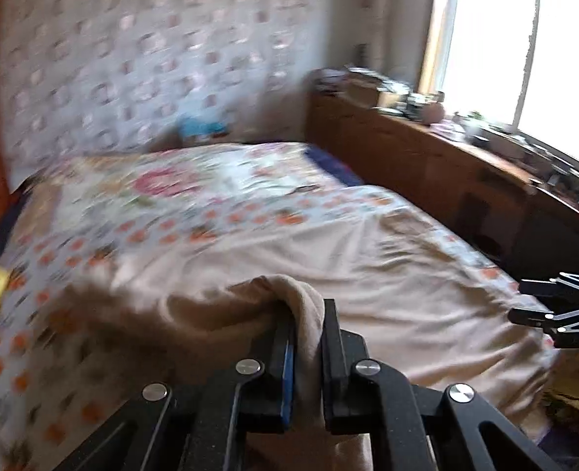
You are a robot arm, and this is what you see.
> Compute the depth of the bed at column 86, row 249 in camera coordinates.
(1) 0.55 meters
(2) 0.94 meters
(3) 0.32 meters
(4) 0.19 meters
(3) 0.32 meters
> Compute the depth of the long wooden cabinet at column 439, row 161 in camera coordinates.
(1) 1.42 meters
(2) 0.75 meters
(1) 1.42 meters
> Compute the depth of point column 351, row 426 in camera coordinates.
(1) 0.02 meters
(2) 0.04 meters
(3) 0.11 meters
(4) 0.06 meters
(4) 0.06 meters
> Compute the depth of point column 127, row 34 in camera coordinates.
(1) 0.15 meters
(2) 1.38 meters
(3) 0.32 meters
(4) 0.66 meters
(2) 1.38 meters
> Compute the depth of point column 349, row 297 in camera coordinates.
(1) 0.69 meters
(2) 0.46 meters
(3) 0.21 meters
(4) 0.31 meters
(4) 0.31 meters
> Compute the depth of point column 112, row 55 in camera coordinates.
(1) 2.81 meters
(2) 3.98 meters
(3) 1.99 meters
(4) 1.40 meters
(4) 1.40 meters
